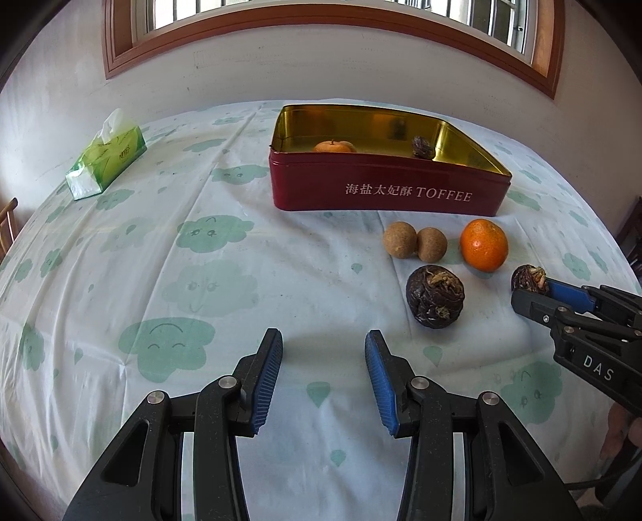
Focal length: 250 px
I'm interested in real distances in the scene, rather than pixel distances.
Going straight from the spot at pixel column 358, row 197 to the spot at pixel column 143, row 189 covers 0.254m.
For the spot at pixel column 143, row 189 versus the spot at pixel column 169, row 212, the deeper object is the spot at pixel column 143, row 189.
The camera sees the spot at pixel column 313, row 65 at a depth of 0.491m.
The depth of the spot at pixel column 342, row 473 is 0.085m.
